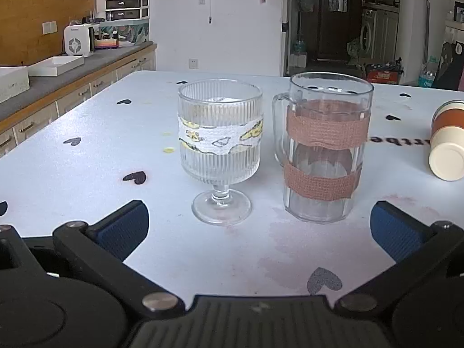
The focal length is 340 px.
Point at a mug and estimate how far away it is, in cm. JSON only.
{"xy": [323, 120], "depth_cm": 27.1}
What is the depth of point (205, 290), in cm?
22.7
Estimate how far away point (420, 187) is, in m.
0.362
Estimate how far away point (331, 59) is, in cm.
458.2
